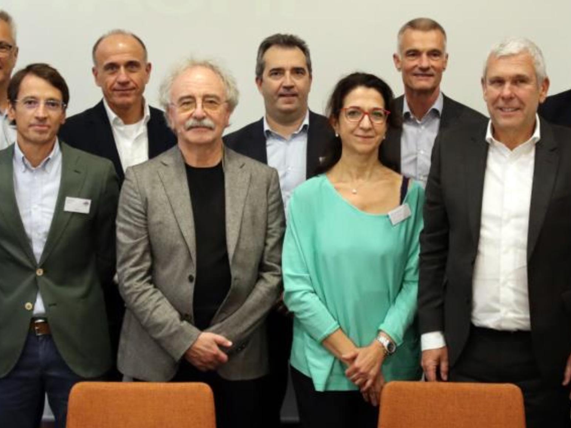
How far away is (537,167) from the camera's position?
2.66 metres

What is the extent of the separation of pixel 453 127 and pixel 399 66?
0.75 m

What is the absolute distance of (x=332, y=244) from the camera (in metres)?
2.76

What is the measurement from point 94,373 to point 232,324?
0.51 meters

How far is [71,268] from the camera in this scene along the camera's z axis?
2.97 metres

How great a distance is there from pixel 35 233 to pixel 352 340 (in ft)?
3.44

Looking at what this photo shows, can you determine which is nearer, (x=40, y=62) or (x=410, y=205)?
(x=410, y=205)

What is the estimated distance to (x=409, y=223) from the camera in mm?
2841

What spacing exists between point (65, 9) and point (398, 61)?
1.70m

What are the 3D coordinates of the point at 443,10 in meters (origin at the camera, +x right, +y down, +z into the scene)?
(0.73, -0.93, 4.28)

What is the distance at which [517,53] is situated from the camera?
2.71m

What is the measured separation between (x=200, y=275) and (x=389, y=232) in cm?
59

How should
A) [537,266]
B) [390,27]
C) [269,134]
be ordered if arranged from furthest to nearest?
[390,27], [269,134], [537,266]

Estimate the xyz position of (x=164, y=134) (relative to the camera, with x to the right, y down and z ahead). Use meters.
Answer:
(-0.46, -0.31, 3.60)

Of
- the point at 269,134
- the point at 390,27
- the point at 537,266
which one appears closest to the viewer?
the point at 537,266

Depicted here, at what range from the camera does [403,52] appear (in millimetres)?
3489

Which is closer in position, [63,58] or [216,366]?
[216,366]

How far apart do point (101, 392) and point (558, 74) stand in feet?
9.17

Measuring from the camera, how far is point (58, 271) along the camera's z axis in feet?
9.67

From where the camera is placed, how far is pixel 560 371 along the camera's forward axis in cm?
270

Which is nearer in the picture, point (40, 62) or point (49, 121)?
point (49, 121)

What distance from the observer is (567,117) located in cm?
338

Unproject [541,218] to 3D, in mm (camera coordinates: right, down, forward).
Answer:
(717, 12, 2615)
